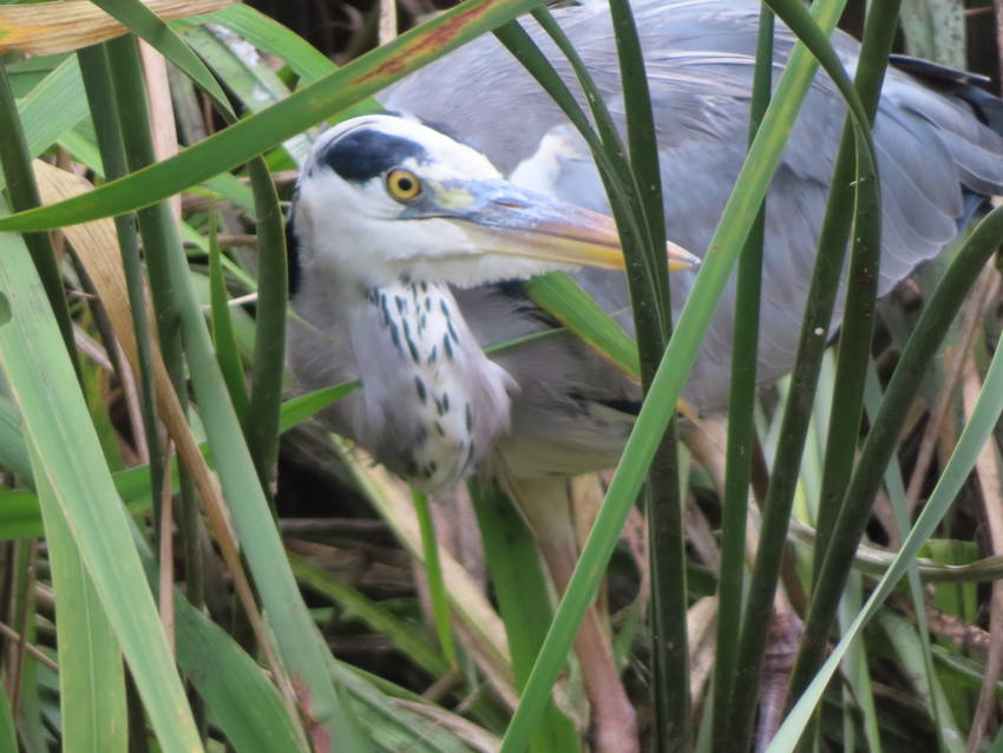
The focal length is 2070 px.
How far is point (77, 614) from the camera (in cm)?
68.9
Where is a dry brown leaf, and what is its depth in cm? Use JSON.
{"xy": [170, 410], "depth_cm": 76.9}
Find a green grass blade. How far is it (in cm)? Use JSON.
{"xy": [740, 413], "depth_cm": 80.9}
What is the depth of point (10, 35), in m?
0.689
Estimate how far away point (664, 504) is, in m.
0.814
